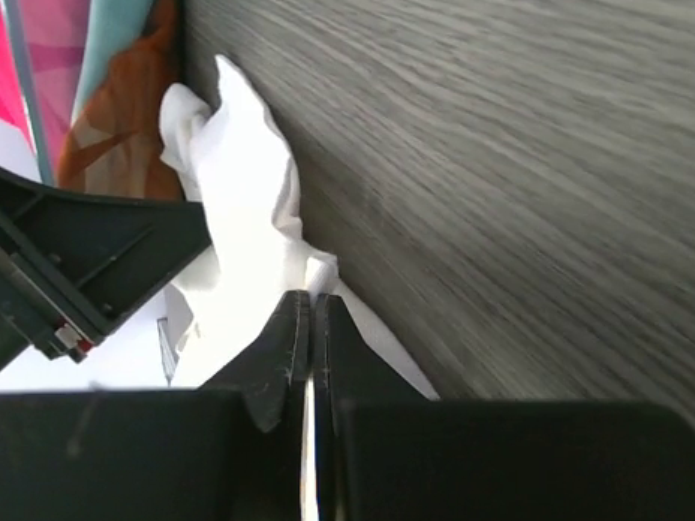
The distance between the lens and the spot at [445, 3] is 11.2 centimeters.
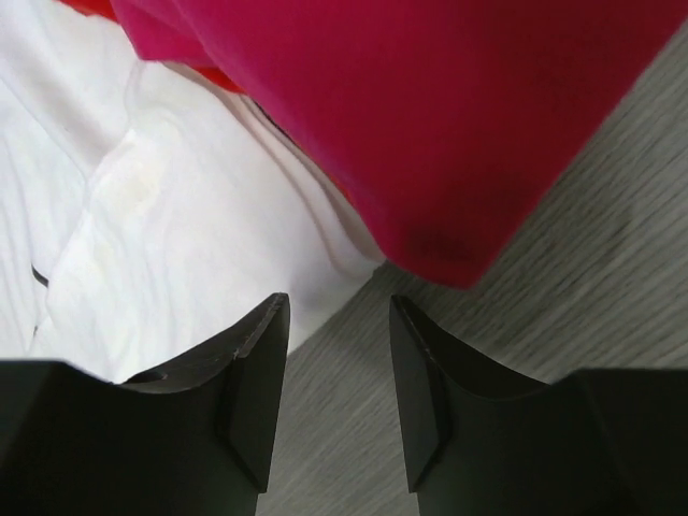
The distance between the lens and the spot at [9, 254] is 29.0 centimeters.
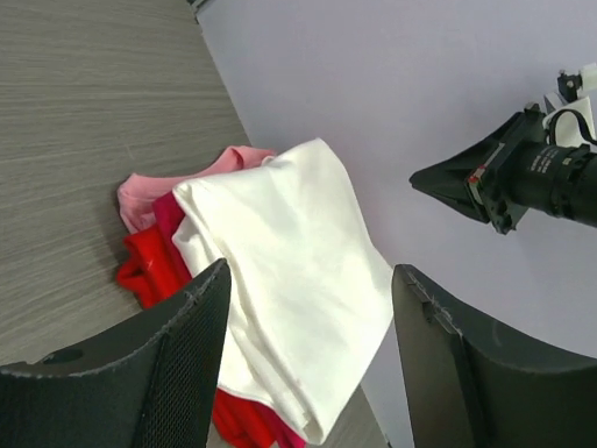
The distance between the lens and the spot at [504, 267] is 48.6 centimeters.
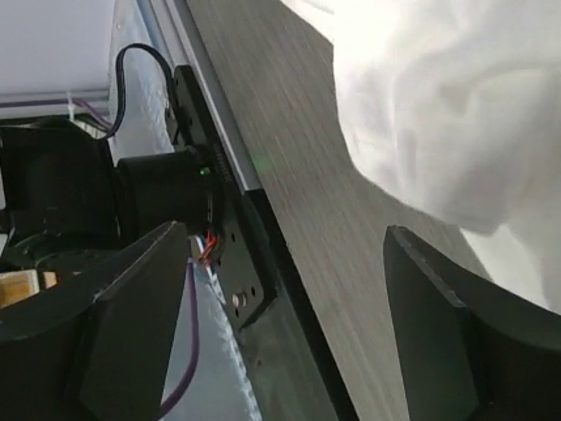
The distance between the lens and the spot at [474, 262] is 17.4 centimeters.
